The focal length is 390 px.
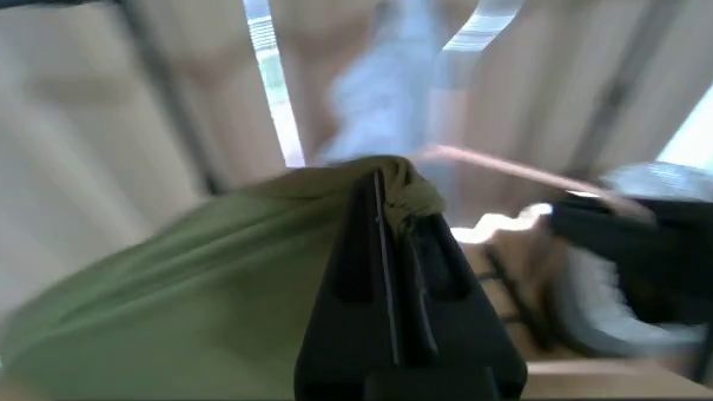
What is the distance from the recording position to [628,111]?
1.003 meters

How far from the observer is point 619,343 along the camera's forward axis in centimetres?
95.2

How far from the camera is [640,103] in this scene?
985 millimetres

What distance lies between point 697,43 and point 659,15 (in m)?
0.143

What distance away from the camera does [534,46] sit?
2.597 feet

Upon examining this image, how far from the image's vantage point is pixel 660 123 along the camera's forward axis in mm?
1043

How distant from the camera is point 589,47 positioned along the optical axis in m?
0.832

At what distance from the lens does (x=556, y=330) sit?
1.199 m

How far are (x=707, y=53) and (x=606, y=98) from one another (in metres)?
0.221

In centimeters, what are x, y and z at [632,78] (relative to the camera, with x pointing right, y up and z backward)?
(66.2, 29.3, -92.5)

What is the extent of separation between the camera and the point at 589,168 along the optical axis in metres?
1.146

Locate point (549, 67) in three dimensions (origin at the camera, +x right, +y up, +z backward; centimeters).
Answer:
(42.3, 29.1, -84.6)

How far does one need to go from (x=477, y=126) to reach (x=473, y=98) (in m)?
0.099

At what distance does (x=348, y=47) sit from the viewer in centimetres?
75.6

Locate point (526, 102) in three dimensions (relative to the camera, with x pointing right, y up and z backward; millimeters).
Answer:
(397, 231, -906)

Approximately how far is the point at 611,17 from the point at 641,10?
7.3 cm

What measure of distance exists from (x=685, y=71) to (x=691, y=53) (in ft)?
0.154
